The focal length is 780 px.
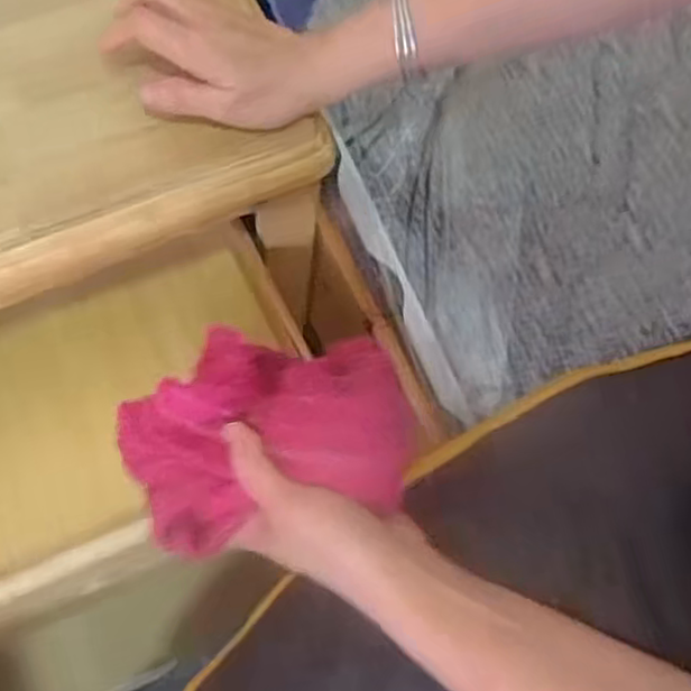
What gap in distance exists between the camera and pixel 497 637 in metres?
0.332

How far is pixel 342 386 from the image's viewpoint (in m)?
0.387

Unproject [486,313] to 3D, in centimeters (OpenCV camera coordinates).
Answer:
(9.1, -1.8, 53.9)

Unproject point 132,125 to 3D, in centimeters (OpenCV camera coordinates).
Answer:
(-14.5, -14.5, 52.7)

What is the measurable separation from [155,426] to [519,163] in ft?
1.100

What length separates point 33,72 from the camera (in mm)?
536

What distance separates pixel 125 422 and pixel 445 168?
11.84 inches

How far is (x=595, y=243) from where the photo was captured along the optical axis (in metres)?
0.564

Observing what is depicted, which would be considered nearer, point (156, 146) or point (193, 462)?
point (193, 462)

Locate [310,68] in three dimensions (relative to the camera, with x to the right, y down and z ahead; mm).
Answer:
(-24, -164, 492)

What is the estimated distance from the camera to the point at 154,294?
0.659 meters

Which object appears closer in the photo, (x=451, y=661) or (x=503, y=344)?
(x=451, y=661)

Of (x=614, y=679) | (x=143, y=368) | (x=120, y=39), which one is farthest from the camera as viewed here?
(x=143, y=368)

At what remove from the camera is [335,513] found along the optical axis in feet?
1.191

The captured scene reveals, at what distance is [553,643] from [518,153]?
1.197 ft

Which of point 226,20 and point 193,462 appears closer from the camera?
point 193,462

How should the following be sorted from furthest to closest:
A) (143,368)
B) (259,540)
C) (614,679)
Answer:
(143,368)
(259,540)
(614,679)

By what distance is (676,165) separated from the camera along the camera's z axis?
59.6 centimetres

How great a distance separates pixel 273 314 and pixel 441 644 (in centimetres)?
40.4

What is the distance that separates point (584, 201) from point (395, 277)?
144mm

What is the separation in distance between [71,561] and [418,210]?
1.095 feet

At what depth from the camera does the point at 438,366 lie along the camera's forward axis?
524 mm

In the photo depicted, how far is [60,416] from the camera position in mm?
616
